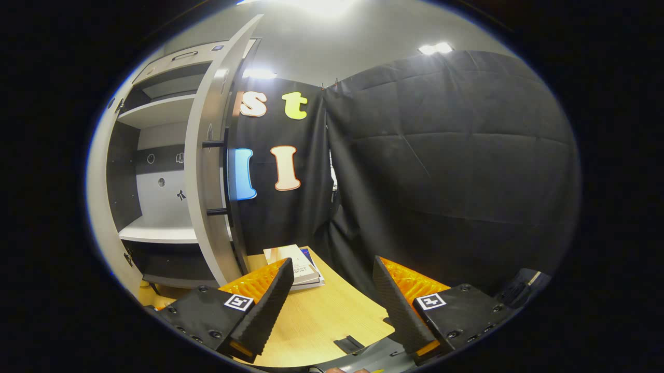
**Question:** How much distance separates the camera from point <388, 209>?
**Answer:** ~0.778 meters

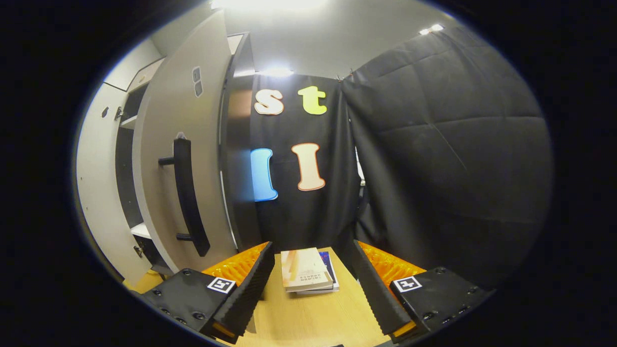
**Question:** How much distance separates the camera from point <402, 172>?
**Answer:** ~0.634 meters

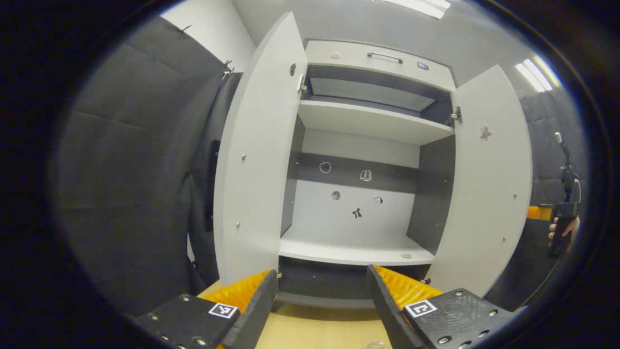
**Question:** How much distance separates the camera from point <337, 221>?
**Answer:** ~0.698 meters

